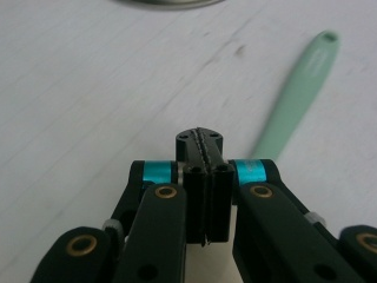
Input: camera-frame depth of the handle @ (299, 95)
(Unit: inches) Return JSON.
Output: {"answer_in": 5.6}
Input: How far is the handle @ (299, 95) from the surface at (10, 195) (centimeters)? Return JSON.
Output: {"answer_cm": 15.4}
